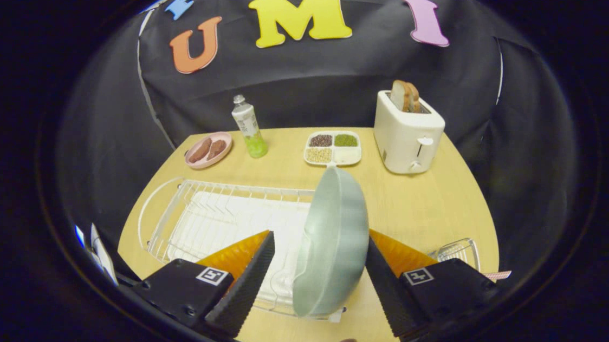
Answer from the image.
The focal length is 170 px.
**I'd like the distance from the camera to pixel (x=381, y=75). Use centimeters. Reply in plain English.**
The range from the camera to pixel (x=381, y=75) is 43.5 cm.

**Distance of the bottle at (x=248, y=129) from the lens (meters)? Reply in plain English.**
Looking through the camera, the bottle at (x=248, y=129) is about 0.453 m away.

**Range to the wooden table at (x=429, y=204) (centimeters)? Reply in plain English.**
The estimated depth of the wooden table at (x=429, y=204) from the camera is 29.9 cm.

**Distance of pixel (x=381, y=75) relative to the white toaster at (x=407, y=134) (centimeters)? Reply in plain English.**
The direct distance between the white toaster at (x=407, y=134) and pixel (x=381, y=75) works out to 30.6 cm.

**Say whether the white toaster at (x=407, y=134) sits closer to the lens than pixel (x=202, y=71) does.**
Yes.

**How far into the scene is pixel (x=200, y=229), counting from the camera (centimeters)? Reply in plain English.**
The range from the camera to pixel (x=200, y=229) is 33.5 cm.

